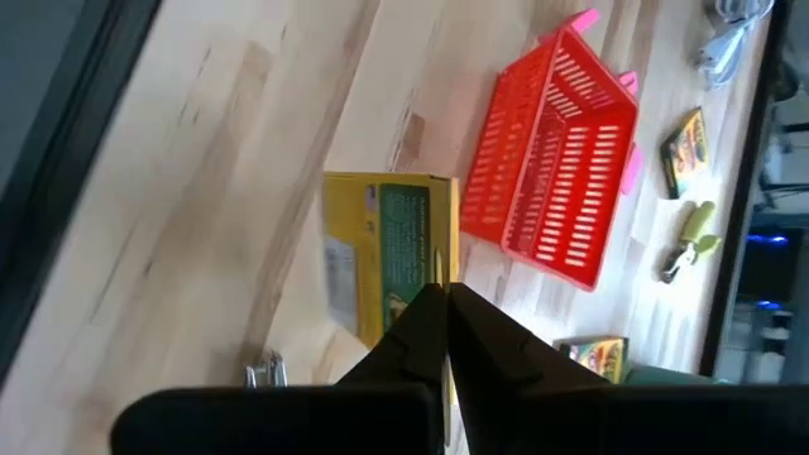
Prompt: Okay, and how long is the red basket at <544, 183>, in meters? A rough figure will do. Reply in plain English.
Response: The actual length of the red basket at <544, 183> is close to 0.16m.

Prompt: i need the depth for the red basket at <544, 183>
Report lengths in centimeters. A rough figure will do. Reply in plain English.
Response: The z-distance from the camera to the red basket at <544, 183> is 34cm.

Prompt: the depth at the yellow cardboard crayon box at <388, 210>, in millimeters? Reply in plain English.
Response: From the viewpoint of this photo, the yellow cardboard crayon box at <388, 210> is 136mm away.

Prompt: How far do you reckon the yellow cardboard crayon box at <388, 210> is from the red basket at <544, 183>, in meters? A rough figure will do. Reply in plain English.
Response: The Euclidean distance from the yellow cardboard crayon box at <388, 210> to the red basket at <544, 183> measures 0.23m.

